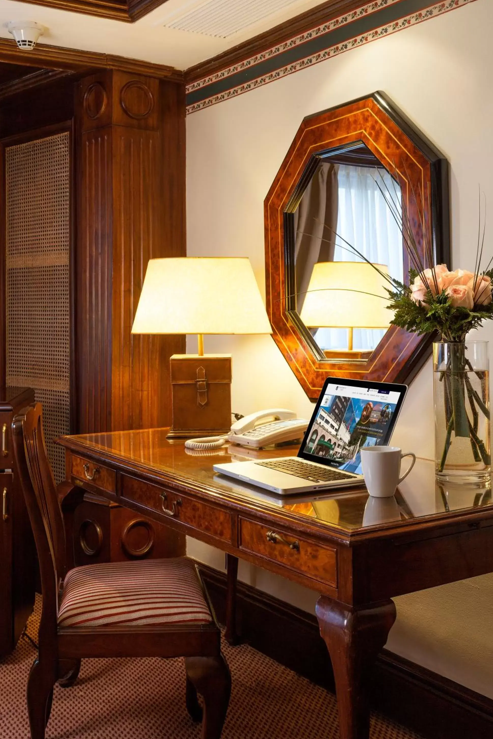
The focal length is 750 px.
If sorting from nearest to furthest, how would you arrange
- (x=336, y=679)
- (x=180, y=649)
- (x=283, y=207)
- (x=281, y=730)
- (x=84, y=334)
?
(x=336, y=679), (x=180, y=649), (x=281, y=730), (x=283, y=207), (x=84, y=334)

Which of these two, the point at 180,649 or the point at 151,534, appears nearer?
the point at 180,649

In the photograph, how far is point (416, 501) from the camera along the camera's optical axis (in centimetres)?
171

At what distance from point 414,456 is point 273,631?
54.8 inches

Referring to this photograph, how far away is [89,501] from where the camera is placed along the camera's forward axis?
3180 millimetres

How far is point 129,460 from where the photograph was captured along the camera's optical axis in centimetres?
223

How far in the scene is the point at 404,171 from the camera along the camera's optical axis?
90.6 inches

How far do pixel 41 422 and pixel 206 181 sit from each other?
1453mm

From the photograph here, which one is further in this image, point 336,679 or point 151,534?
point 151,534

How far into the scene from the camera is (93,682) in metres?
2.66

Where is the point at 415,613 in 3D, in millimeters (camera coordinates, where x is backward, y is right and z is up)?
(-2338, 527, -760)

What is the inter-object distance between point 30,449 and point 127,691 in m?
1.08

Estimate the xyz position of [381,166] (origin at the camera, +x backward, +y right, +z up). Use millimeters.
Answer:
(-2386, 429, 644)

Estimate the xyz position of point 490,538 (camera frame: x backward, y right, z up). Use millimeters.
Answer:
(-1681, 545, -378)

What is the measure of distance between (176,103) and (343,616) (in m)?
2.56

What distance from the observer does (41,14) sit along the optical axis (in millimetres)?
2722

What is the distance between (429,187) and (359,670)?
1.39m

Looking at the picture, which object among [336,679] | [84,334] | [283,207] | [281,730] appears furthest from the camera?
[84,334]

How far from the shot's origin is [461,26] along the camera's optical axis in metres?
2.15

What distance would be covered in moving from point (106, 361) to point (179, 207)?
2.55 ft

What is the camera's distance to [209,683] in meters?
1.90

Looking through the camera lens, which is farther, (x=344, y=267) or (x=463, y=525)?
(x=344, y=267)

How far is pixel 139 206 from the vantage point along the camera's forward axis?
10.8 ft
